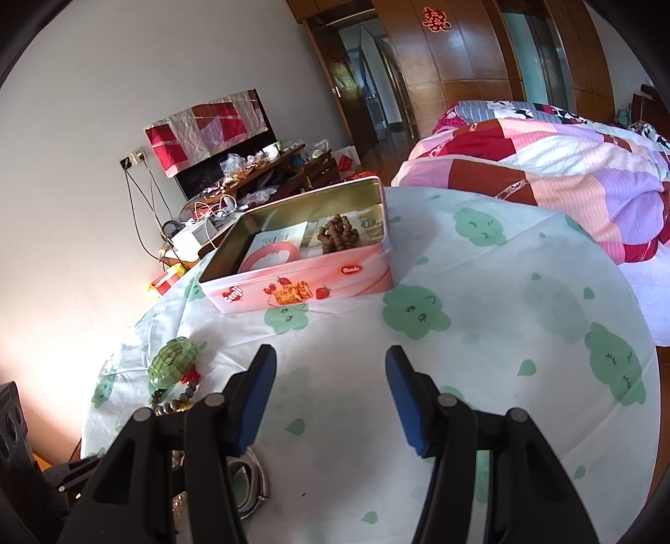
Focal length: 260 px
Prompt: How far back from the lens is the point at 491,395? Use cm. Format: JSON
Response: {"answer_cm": 11.4}

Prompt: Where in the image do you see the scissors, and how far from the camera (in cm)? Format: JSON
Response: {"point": null, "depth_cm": null}

